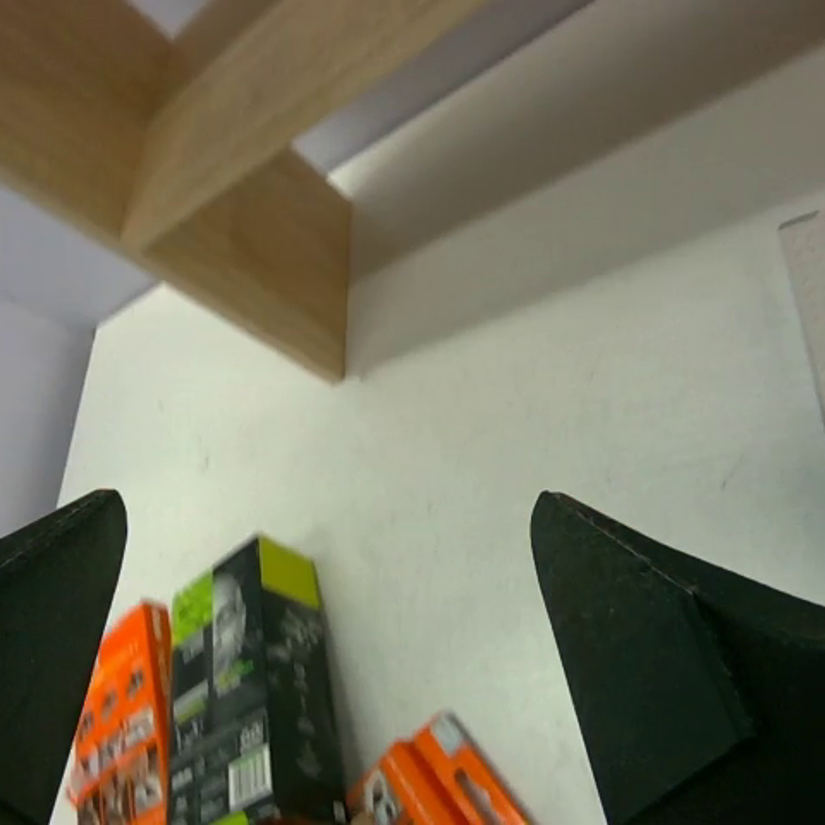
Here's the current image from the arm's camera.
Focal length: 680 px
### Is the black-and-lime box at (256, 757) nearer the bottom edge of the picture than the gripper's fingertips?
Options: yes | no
yes

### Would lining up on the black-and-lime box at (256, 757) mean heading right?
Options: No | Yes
No

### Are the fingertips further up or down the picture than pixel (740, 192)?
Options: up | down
down

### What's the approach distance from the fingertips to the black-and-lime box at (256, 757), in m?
0.010 metres.

